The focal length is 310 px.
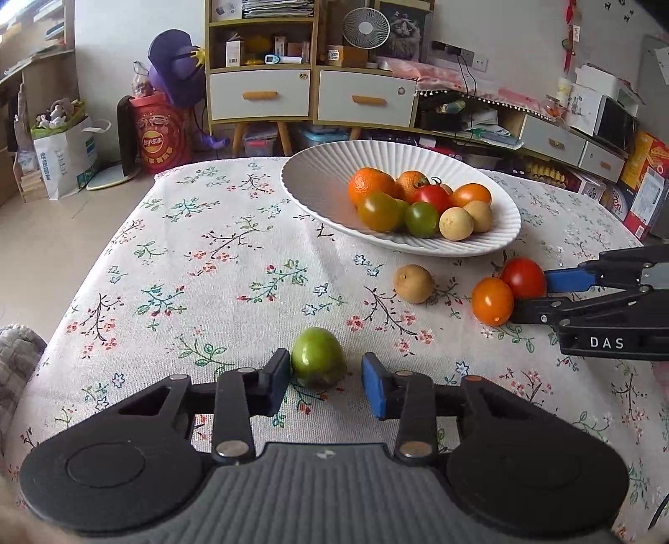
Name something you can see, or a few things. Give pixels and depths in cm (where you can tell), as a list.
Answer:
- red bag (161,142): 100.8 cm
- grey cushion (17,356)
- drawer cabinet (310,91): 93.9 cm
- green fruit (318,356): 14.3 cm

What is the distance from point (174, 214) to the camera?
26.9 centimetres

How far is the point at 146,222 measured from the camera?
0.847 ft

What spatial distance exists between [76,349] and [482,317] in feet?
0.87

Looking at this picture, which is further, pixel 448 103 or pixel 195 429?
pixel 448 103

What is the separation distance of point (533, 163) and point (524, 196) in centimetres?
120.0

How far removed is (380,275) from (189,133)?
1230 mm

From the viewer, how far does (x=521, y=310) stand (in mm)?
178

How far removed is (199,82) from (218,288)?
112.2 cm

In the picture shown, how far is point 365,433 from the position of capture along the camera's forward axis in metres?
0.14

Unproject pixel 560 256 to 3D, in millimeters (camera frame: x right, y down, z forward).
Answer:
(250, -32, 262)

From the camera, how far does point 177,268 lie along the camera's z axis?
0.21 meters

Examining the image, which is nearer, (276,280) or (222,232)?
(276,280)

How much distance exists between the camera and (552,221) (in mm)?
324

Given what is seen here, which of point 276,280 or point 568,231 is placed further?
point 568,231

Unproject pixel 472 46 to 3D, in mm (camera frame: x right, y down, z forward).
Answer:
(684, -1116, 1006)

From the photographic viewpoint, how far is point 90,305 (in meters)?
0.18

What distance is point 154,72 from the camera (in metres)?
0.81
